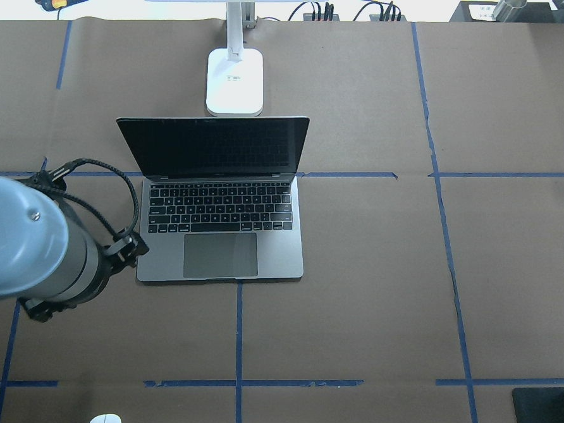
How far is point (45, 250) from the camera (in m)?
0.297
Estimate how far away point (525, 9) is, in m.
1.090
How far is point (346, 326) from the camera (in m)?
0.790
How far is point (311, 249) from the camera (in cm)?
84.4
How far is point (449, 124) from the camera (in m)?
0.940
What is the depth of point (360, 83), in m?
0.977
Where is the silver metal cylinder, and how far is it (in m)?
(504, 9), 1.076 m
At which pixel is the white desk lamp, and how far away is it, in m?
(234, 73), 0.960 m
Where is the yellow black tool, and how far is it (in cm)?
(50, 6), 118.9 cm
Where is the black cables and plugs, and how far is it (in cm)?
(389, 12), 113.6 cm
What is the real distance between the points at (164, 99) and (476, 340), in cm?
78.3
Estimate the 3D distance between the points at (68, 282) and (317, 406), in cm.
52.2
